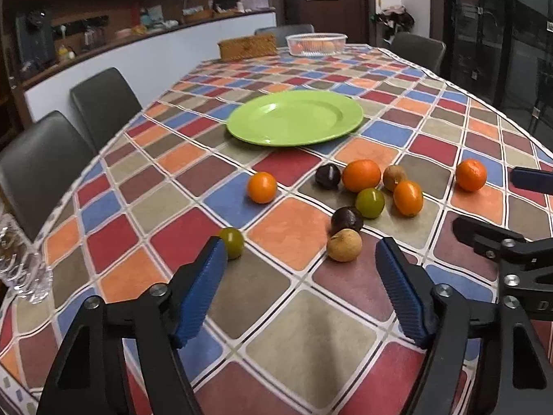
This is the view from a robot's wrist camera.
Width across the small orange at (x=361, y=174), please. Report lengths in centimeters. About 3.9 cm
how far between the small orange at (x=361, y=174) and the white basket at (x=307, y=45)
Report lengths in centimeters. About 84.4 cm
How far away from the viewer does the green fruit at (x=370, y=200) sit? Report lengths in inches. About 8.7 in
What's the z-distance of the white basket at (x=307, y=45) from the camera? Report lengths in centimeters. About 90.4 cm
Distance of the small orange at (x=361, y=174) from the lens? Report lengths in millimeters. About 234 mm
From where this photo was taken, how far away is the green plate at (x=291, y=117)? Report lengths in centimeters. About 41.3 cm
